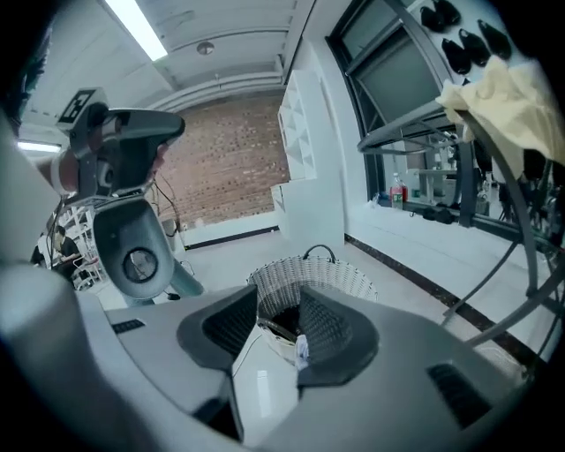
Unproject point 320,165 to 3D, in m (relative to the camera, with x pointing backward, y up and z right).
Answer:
(-1.162, 0.521, 0.397)

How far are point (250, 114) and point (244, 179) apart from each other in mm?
1177

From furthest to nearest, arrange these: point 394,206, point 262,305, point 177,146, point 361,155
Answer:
point 177,146, point 361,155, point 394,206, point 262,305

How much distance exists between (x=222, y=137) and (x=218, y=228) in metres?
1.592

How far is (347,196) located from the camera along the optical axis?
126.2 cm

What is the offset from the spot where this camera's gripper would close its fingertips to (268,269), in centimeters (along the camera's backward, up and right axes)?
(-46.5, -16.2, -3.5)

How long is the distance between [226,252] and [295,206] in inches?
50.49

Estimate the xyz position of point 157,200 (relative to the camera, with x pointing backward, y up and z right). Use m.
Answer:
(-2.000, 0.387, -2.277)

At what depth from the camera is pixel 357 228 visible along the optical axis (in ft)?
3.948

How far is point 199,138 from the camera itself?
1.893 m

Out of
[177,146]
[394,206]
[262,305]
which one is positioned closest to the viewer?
[262,305]

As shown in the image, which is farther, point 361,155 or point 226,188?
point 226,188

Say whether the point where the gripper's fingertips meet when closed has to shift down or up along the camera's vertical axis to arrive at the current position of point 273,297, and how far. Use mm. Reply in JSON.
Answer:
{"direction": "down", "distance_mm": 304}

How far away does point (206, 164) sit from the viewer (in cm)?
202.0

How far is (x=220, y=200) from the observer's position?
2.196 meters

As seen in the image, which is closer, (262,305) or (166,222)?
(262,305)

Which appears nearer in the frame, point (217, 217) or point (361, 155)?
point (361, 155)

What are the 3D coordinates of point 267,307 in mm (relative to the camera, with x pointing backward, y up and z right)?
(-561, -405, -48)

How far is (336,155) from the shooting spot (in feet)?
3.814

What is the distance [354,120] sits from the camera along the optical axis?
1075 millimetres

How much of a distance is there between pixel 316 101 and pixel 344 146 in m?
0.519

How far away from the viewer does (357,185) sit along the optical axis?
1242 mm

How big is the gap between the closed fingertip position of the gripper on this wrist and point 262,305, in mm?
546

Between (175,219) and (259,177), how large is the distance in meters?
1.750

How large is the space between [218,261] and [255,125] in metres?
2.238

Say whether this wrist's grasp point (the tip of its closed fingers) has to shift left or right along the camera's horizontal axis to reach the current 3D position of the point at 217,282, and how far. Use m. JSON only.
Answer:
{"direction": "left", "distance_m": 0.599}

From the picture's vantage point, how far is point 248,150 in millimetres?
2078
